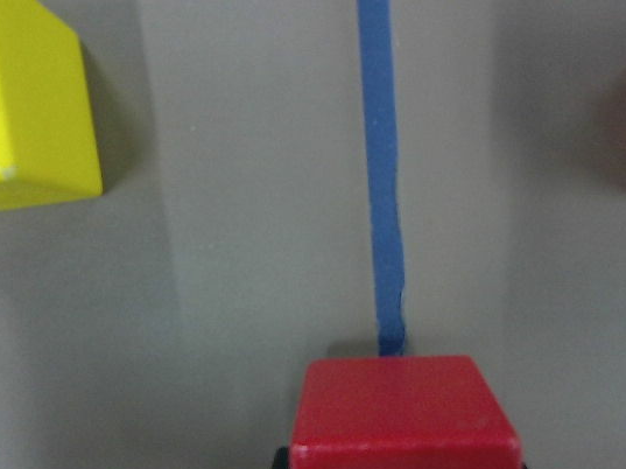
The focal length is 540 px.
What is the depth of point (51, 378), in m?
0.17
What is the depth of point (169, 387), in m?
0.17
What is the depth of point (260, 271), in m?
0.17
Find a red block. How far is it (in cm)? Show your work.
Pixel: (407, 455)
Edge pixels: (290, 458), (520, 458)
Apparent span = 520 - 290 = 230 px
Physical span ≈ 5.0 cm
Distance from the camera = focal length · physical span / apparent span = 540 · 5.0 / 230 = 11.7 cm
